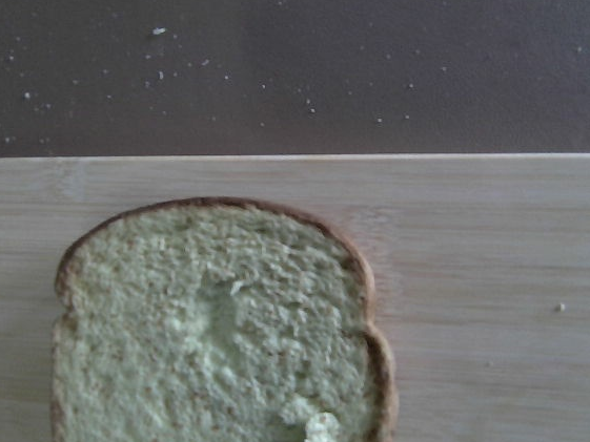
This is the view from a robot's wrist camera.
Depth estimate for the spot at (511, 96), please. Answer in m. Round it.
0.17
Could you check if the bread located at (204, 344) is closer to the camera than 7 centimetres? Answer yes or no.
No
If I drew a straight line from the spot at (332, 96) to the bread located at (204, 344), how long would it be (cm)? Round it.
10
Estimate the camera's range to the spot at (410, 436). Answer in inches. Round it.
6
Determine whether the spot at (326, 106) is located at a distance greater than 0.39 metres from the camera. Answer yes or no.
No
